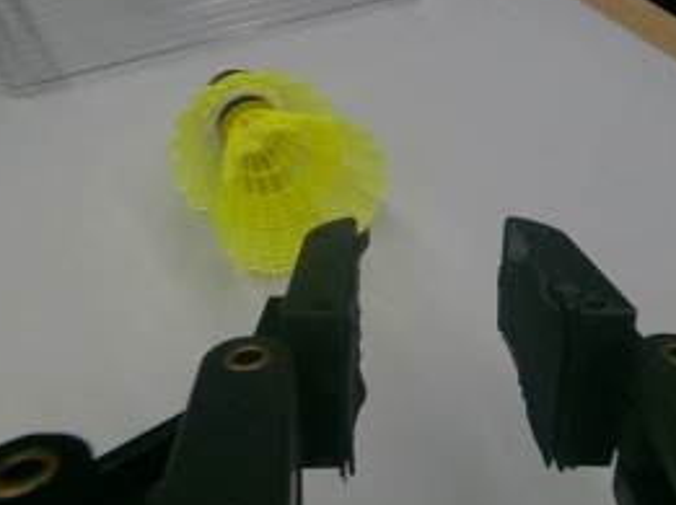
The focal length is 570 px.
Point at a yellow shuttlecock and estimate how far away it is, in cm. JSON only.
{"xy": [278, 167], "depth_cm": 23.6}
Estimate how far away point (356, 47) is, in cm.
32.4
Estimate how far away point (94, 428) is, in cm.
17.2
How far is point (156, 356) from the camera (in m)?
0.19
